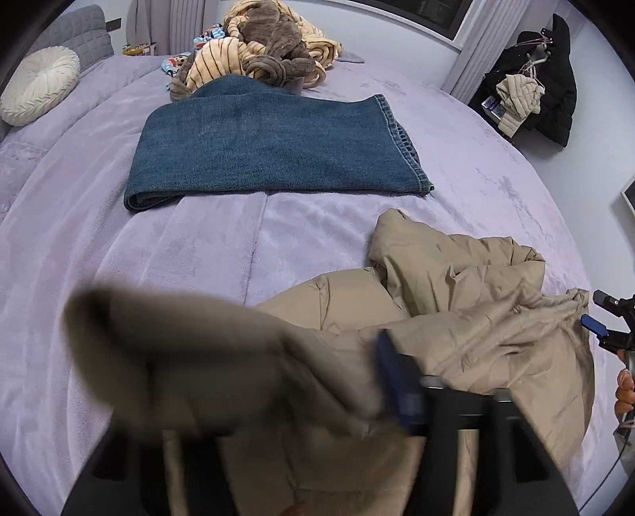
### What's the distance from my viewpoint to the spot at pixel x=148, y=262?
7.7 in, roughly.

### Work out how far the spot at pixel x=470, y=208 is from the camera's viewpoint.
It's about 14.6 in away.

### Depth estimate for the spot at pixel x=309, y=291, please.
I'd estimate 7.9 in.

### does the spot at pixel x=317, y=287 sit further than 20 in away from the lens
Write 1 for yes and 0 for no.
0

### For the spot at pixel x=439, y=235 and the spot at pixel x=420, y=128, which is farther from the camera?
The spot at pixel x=420, y=128 is deeper.

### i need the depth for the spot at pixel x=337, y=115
13.9 in.

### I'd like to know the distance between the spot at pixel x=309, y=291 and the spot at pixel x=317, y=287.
About 0.3 in.

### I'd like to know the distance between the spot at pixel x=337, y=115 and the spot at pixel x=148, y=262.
I'd say 14.0 in.

